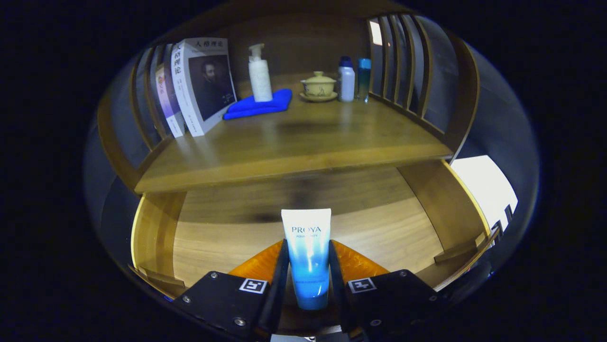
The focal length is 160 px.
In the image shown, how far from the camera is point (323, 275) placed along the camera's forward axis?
107mm

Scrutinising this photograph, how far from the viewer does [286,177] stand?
14.8 cm

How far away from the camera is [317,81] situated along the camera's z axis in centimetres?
26.1

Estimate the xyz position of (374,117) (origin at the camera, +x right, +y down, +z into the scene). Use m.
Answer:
(0.119, -0.124, 0.244)

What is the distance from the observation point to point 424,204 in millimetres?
221

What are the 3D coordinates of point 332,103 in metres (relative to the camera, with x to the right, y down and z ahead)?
(0.053, -0.189, 0.307)

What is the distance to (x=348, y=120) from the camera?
23.0 cm

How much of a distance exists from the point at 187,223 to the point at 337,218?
0.285m

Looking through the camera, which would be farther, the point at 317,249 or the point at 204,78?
the point at 204,78

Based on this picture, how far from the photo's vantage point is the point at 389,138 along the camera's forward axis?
0.614 ft

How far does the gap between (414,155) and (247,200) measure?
274 mm

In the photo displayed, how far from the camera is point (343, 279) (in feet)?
0.226

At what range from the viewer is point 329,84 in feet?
0.893

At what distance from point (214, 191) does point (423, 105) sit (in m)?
0.460

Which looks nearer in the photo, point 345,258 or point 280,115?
point 345,258

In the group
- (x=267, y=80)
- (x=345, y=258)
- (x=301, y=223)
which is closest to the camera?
(x=345, y=258)

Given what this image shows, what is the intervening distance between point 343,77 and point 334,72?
0.129m
